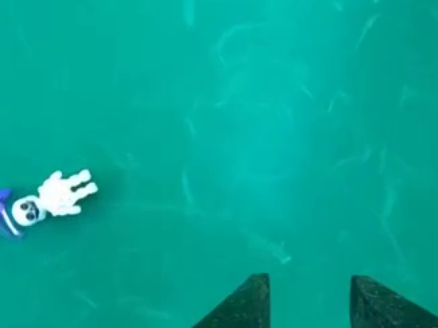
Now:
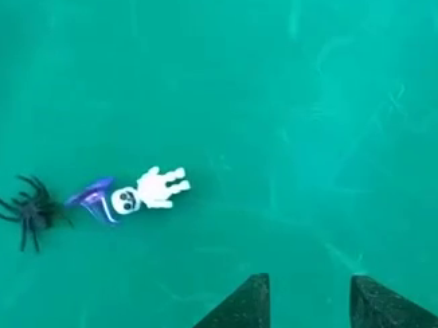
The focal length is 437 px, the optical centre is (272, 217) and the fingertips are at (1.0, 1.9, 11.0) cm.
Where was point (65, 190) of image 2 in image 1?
out of view
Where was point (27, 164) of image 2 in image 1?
out of view
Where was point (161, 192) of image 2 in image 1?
[67, 198]
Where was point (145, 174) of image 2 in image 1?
[46, 180]
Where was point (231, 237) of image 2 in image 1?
[148, 237]
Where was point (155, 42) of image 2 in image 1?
[39, 39]
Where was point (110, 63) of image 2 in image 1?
out of view
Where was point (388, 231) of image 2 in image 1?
[309, 215]
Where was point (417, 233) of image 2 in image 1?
[336, 213]
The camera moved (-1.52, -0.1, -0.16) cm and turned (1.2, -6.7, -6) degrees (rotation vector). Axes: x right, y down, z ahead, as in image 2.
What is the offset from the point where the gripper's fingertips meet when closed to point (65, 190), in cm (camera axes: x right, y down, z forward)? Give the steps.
Same point in image 1: out of view, so can't triangulate
Estimated depth ~ 20.0 cm
Right of the camera = (x - centre x) * depth / focal length = (65 - 272) * 20.0 / 437 = -9.5 cm
Down from the camera = (y - centre y) * depth / focal length = (190 - 217) * 20.0 / 437 = -1.2 cm
From the fingertips = (right, down, depth) - fingertips = (-9.5, -1.2, 20.0) - (1.0, 1.9, 11.0) = (-10.5, -3.1, 9.0) cm
If I closed now, would that point be between the fingertips? no
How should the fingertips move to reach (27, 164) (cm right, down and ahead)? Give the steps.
Same point in image 1: out of view, so can't triangulate
Estimated depth ~ 19.8 cm
Right of the camera = (x - centre x) * depth / focal length = (27 - 272) * 19.8 / 437 = -11.1 cm
Down from the camera = (y - centre y) * depth / focal length = (164 - 217) * 19.8 / 437 = -2.4 cm
From the fingertips = (right, down, depth) - fingertips = (-11.1, -2.4, 19.8) - (1.0, 1.9, 11.0) = (-12.1, -4.3, 8.8) cm
If I closed now, would that point be between the fingertips? no
